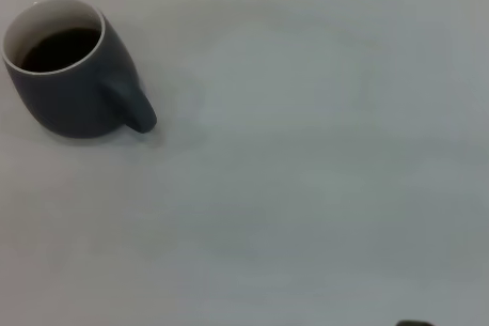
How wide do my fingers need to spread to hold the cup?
The width across the cup works out to 9.0 cm.
